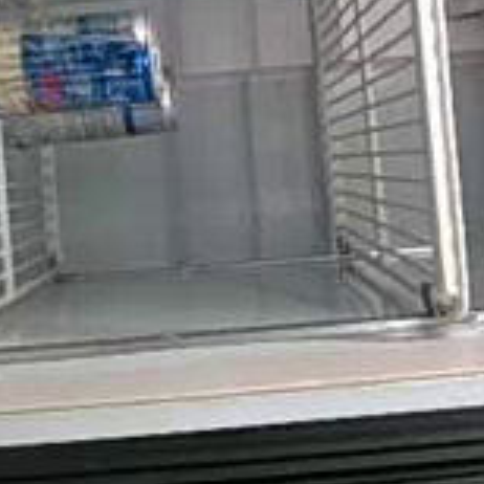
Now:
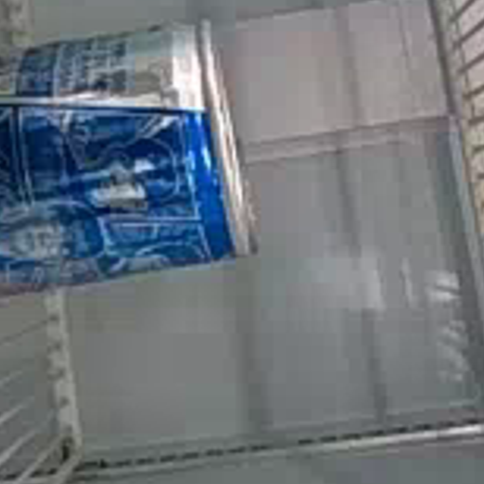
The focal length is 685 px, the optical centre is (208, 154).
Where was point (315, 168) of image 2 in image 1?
[228, 93]
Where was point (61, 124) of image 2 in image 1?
[92, 43]
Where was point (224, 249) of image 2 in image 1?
[149, 95]
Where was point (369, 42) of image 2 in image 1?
[266, 12]
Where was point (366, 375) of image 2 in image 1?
[249, 228]
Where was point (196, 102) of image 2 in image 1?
[141, 39]
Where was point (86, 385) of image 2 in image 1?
[67, 226]
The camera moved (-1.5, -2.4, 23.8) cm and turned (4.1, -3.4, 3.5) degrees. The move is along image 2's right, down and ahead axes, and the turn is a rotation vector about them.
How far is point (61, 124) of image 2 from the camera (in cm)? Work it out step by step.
Match in image 1: (92, 43)
Lens distortion: small
Without the rotation = (92, 43) rotated by (-4.1, 3.4, -3.5) degrees = (129, 99)
Disparity in x = 129 - 61 = 68 px
Pixels from centre = 129 - 208 = -79 px
Depth = (focal length * move right - pixels from centre * move ahead) / disparity = (685 * (-1.5) - (-79) * 23.8) / 68 = (-1027.5 - (-1880.2)) / 68 = 852.7 / 68 = 12.5 cm
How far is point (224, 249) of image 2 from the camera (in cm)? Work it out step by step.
Match in image 1: (149, 95)
Lens distortion: small
Without the rotation = (149, 95) rotated by (-4.1, 3.4, -3.5) degrees = (188, 147)
Disparity in y = 147 - 249 = -102 px
Pixels from centre = 147 - 154 = -7 px
Depth = (focal length * move down - pixels from centre * move ahead) / disparity = (685 * (-2.4) - (-7) * 23.8) / (-102) = (-1644 - (-166.6)) / (-102) = -1477.4 / (-102) = 14.5 cm
